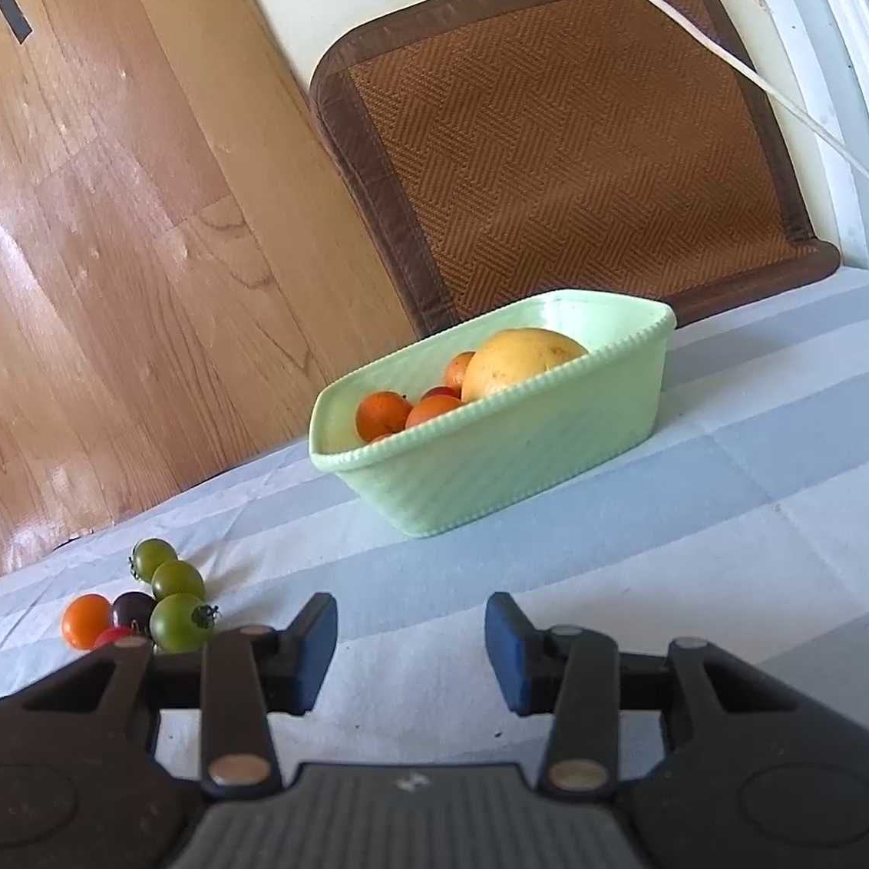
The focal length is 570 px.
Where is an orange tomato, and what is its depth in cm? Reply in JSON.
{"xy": [86, 616], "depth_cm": 27.3}
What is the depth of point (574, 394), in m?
0.22
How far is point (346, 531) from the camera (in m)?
0.29
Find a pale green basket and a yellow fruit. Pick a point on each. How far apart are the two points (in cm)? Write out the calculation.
Pale green basket: at (491, 454), depth ≈ 22.4 cm
Yellow fruit: at (508, 357), depth ≈ 22.8 cm
Gap in the image plane ≈ 4.0 cm
Depth gap = 22.8 - 22.4 = 0.4 cm
Straight-line distance = sqrt(gap in the image plane^2 + depth gap^2) = sqrt(4.0^2 + 0.4^2) = 4.0 cm
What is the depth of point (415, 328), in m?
0.46
